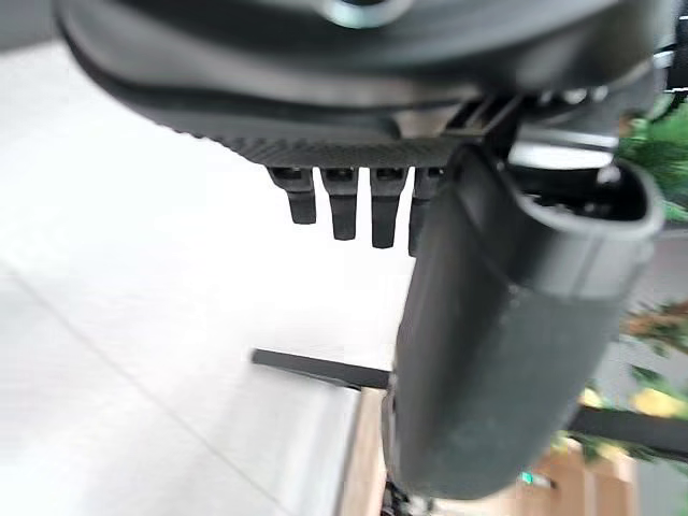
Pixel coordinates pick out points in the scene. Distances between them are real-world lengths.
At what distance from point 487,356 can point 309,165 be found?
2.45 inches

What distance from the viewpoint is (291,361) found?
632 mm

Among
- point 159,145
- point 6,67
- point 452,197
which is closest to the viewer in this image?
point 452,197

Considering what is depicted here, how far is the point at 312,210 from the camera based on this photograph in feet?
0.508

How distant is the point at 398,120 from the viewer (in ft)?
0.199

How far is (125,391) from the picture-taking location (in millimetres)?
523

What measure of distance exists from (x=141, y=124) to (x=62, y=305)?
329 millimetres

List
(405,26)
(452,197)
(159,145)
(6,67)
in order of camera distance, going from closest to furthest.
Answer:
(405,26), (452,197), (6,67), (159,145)

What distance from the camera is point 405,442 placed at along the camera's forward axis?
0.274 feet

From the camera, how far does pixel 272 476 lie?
2.351 feet

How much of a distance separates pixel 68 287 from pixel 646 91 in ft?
2.105

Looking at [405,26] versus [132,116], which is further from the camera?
[132,116]

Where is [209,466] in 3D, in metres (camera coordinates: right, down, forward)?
(-0.284, 0.375, 0.614)

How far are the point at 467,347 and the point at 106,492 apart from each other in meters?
0.676

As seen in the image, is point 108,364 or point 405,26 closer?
point 405,26

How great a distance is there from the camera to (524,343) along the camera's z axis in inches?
2.37

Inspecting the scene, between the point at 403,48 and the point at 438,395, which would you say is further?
the point at 438,395

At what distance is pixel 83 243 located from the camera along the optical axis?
1.633ft

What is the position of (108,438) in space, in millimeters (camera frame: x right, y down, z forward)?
(-388, 264, 500)

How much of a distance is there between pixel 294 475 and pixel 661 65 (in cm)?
90.0

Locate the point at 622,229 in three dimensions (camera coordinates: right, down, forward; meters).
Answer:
(0.040, -0.006, 0.050)

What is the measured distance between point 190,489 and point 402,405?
0.696m

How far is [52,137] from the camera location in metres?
0.479
